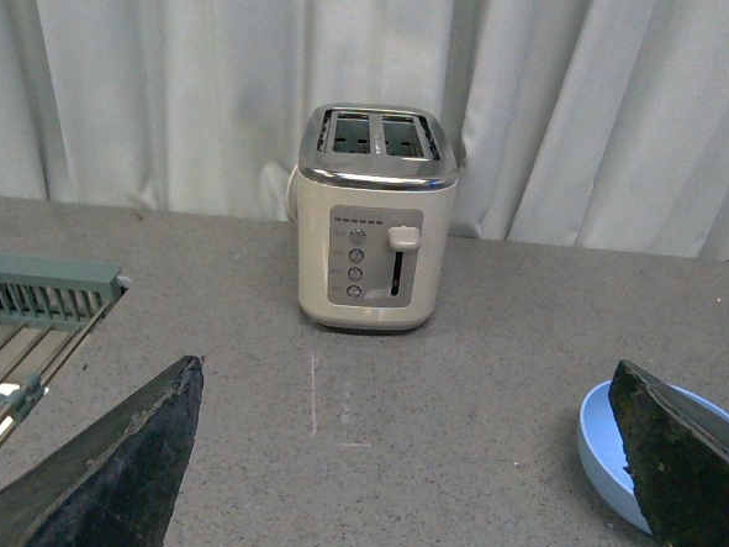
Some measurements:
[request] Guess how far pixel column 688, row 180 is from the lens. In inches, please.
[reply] Depth: 26.6 inches.
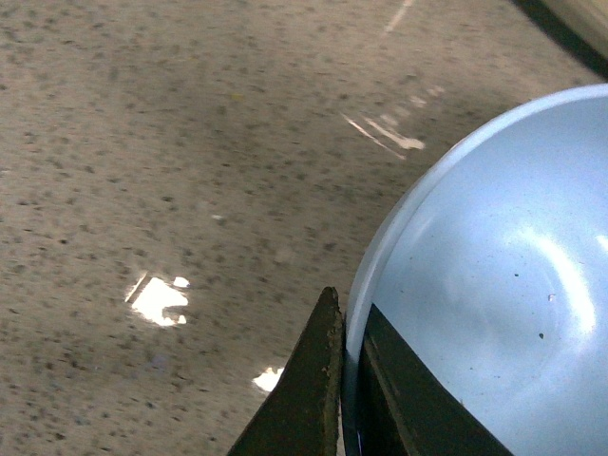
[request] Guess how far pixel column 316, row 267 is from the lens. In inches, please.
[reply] Depth: 5.2 inches.
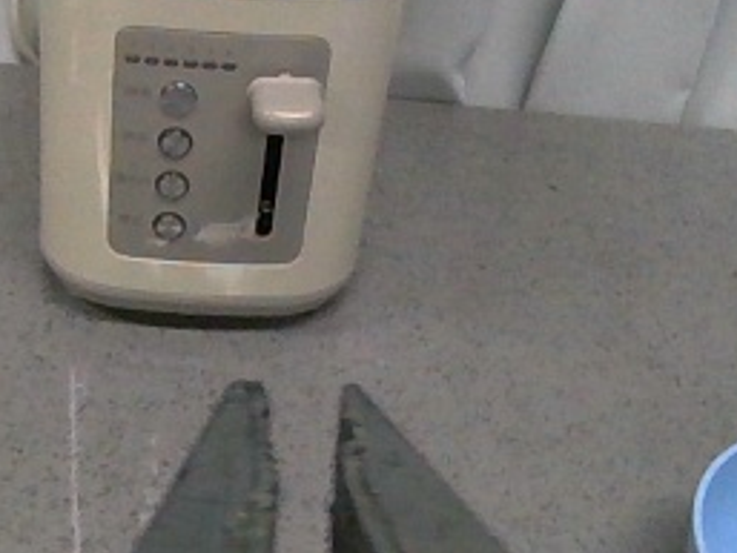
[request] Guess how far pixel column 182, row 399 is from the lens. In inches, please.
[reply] Depth: 19.3 inches.
